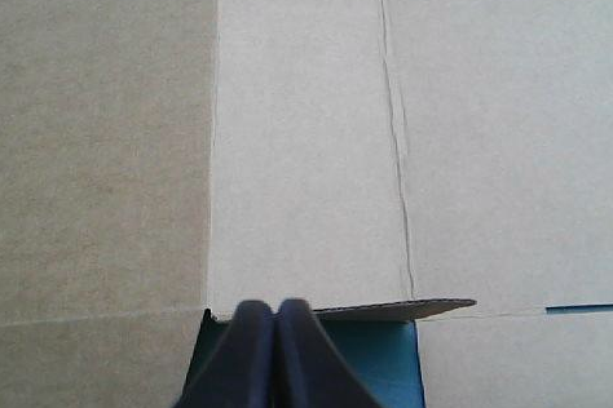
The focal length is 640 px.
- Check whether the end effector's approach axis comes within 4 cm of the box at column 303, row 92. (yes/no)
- yes
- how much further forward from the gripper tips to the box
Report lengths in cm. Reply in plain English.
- I'd say 26 cm.
